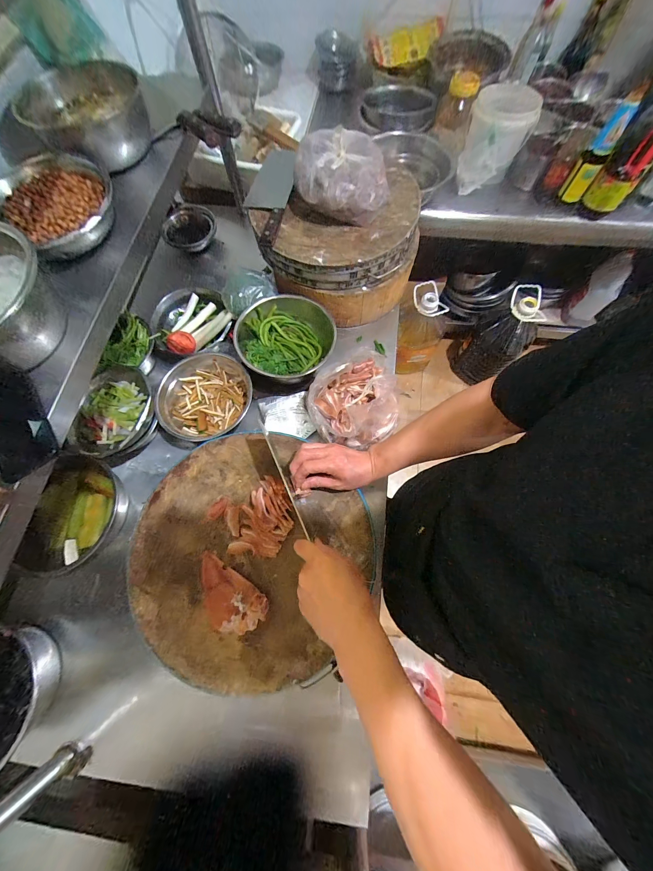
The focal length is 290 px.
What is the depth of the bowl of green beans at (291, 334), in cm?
70.5
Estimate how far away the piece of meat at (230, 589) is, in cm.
45.1
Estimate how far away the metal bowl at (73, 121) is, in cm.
57.7
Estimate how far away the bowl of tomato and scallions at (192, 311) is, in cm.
75.3
